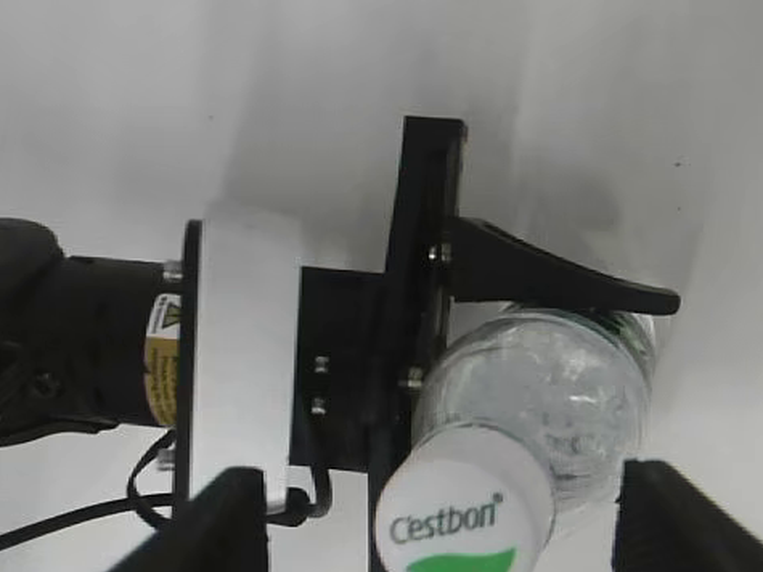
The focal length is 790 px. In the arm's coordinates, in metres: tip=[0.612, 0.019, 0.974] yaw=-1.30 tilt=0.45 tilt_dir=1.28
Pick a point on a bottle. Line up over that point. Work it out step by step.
Bottle: pixel (530, 416)
Spot straight below the gripper: (475, 486)
Error right in the picture ≈ -0.004 m
Error up in the picture ≈ -0.002 m
Picture right, in the arm's axes = (cos(yaw), sin(yaw)) = (cos(-1.30), sin(-1.30)) = (0.267, -0.964)
Picture up, in the arm's axes = (-sin(yaw), cos(yaw)) = (0.964, 0.267)
Move = error right × picture right + error up × picture up = -0.004 × (0.267, -0.964) + (-0.002) × (0.964, 0.267) = (-0.003, 0.003) m
Goal = tip + move = (0.612, 0.019) + (-0.003, 0.003) = (0.609, 0.022) m
Length of the move = √((-0.003)² + 0.003²) = 0.004 m
Lined up to begin with (within 0.02 m)? 0.004 < 0.02, so yes
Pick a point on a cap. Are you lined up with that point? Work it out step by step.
Cap: pixel (466, 510)
Spot straight below the gripper: (475, 486)
Error right in the picture ≈ -0.001 m
Error up in the picture ≈ -0.004 m
Picture right, in the arm's axes = (cos(yaw), sin(yaw)) = (cos(-1.30), sin(-1.30)) = (0.267, -0.964)
Picture up, in the arm's axes = (-sin(yaw), cos(yaw)) = (0.964, 0.267)
Move = error right × picture right + error up × picture up = -0.001 × (0.267, -0.964) + (-0.004) × (0.964, 0.267) = (-0.004, 0.000) m
Goal = tip + move = (0.612, 0.019) + (-0.004, 0.000) = (0.608, 0.019) m
Length of the move = √((-0.004)² + 0.000²) = 0.004 m
Lined up (within 0.02 m)? 0.004 < 0.02, so yes
